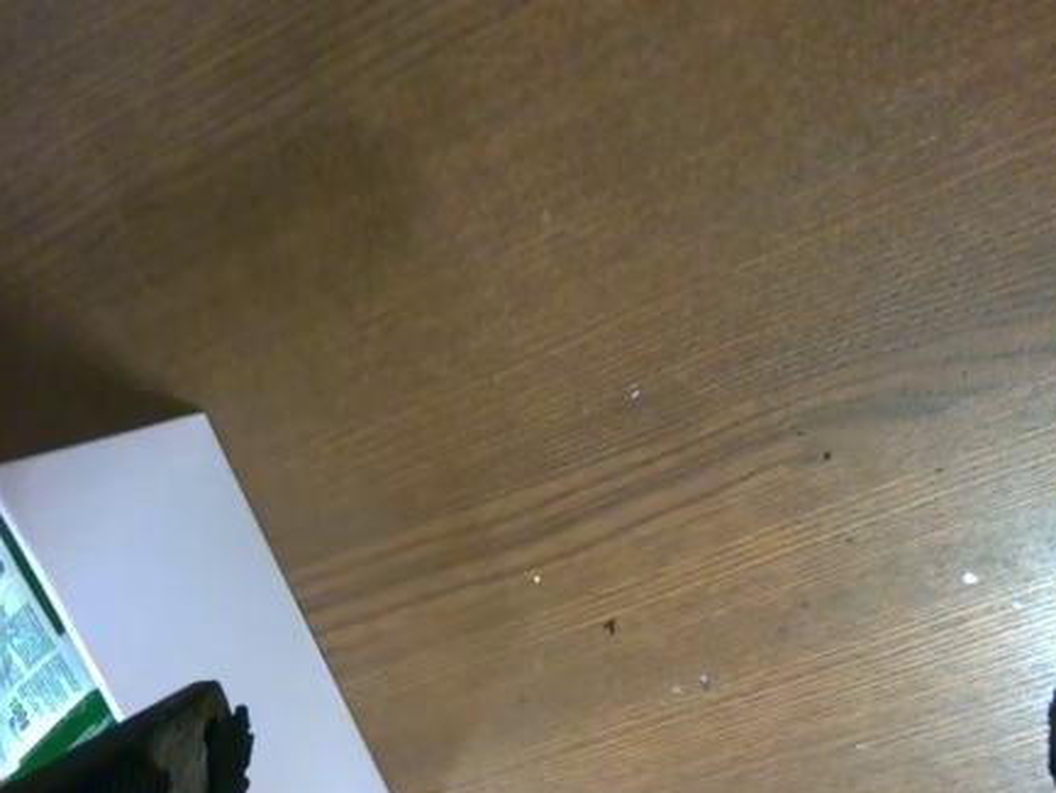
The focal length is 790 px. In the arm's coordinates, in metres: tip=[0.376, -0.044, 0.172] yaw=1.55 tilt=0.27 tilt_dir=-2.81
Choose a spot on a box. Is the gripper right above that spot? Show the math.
Box: at (125, 513)
Spot straight below the gripper: (667, 446)
Error right in the picture ≈ -0.158 m
Error up in the picture ≈ -0.013 m
Picture right, in the arm's axes = (cos(yaw), sin(yaw)) = (cos(1.55), sin(1.55)) = (0.021, 1.000)
Picture up, in the arm's axes = (-sin(yaw), cos(yaw)) = (-1.000, 0.021)
Move = error right × picture right + error up × picture up = -0.158 × (0.021, 1.000) + (-0.013) × (-1.000, 0.021) = (0.010, -0.158) m
New position = tip + move = (0.376, -0.044) + (0.010, -0.158) = (0.386, -0.202) m
Length of the move = √(0.010² + (-0.158)²) = 0.158 m
Lined up (within 0.02 m)? 0.158 ≥ 0.02, so no
